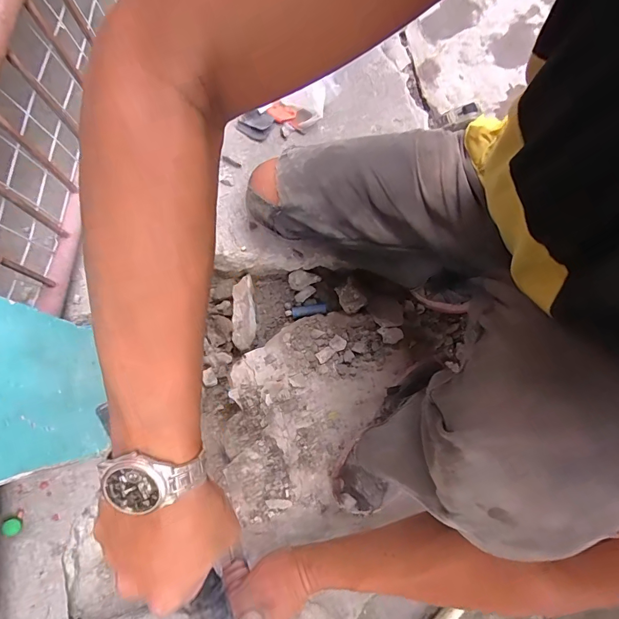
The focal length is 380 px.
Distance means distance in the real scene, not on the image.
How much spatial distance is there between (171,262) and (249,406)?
48.9cm

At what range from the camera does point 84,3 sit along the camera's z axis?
71.3cm

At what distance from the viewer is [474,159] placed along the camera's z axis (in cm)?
49.0

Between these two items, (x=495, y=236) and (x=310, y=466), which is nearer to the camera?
(x=495, y=236)

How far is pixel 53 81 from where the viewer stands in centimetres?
52.0

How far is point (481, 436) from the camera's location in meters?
0.22

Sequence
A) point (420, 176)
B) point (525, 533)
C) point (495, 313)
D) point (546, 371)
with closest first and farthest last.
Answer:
1. point (525, 533)
2. point (546, 371)
3. point (495, 313)
4. point (420, 176)

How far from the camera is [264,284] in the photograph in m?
0.76

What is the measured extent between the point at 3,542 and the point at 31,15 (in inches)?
25.13

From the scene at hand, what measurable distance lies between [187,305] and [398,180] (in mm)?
418

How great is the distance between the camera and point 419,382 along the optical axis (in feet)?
1.94

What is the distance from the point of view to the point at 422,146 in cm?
53.3

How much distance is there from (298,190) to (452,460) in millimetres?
447

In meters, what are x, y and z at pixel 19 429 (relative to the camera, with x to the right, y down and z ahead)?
(-0.271, 0.112, 0.356)

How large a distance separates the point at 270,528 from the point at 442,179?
0.57 meters

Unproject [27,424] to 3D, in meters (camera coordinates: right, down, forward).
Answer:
(-0.272, 0.111, 0.368)

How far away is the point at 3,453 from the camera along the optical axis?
0.33 m

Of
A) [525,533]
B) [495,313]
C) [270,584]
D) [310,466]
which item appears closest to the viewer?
[525,533]

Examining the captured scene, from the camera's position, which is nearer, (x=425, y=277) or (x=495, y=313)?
(x=495, y=313)

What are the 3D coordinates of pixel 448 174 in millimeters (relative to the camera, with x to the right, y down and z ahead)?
(186, -180, 509)

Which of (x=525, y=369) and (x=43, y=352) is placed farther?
(x=43, y=352)

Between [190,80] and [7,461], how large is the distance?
0.35 m

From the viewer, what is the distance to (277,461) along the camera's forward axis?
62.8 cm
